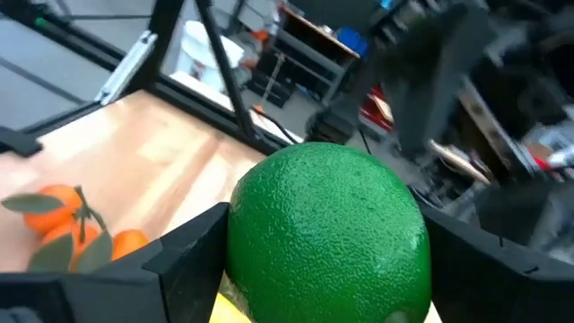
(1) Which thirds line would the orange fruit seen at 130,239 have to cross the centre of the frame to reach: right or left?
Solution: right
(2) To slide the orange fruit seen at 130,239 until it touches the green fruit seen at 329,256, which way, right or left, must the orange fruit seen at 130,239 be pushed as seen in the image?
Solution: right
